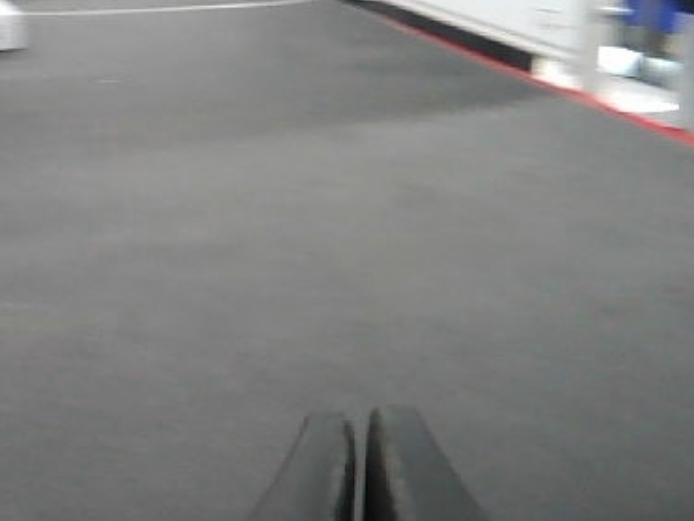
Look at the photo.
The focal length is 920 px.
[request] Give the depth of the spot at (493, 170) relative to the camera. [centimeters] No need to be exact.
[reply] The camera is 76 cm from the spot at (493, 170).
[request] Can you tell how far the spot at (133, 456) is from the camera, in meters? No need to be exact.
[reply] Maybe 0.40 m.
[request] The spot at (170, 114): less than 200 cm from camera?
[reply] Yes
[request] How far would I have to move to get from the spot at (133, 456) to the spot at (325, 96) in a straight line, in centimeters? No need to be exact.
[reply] Close to 65 cm.
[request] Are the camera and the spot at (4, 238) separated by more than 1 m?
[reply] No
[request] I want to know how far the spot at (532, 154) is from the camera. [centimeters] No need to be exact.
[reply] I'd say 81 cm.
